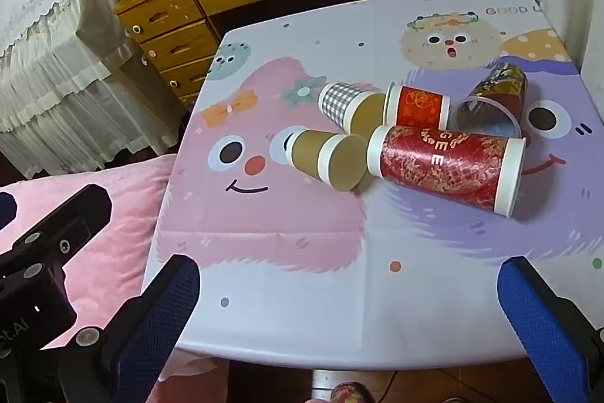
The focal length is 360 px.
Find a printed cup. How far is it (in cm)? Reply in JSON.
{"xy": [472, 168], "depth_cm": 36.1}
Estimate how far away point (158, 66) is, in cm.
135.9
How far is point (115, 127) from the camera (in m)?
1.532
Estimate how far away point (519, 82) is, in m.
0.428
